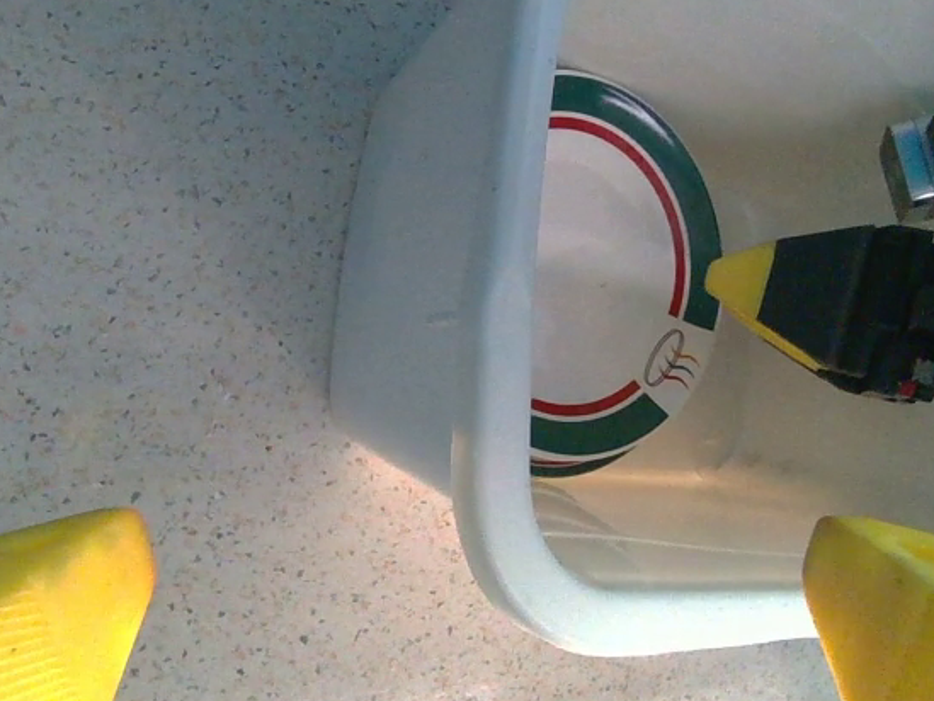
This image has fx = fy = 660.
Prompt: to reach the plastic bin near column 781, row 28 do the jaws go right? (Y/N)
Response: Y

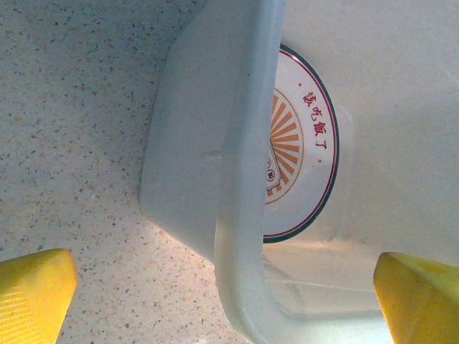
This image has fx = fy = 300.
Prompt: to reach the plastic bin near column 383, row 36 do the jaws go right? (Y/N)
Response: Y

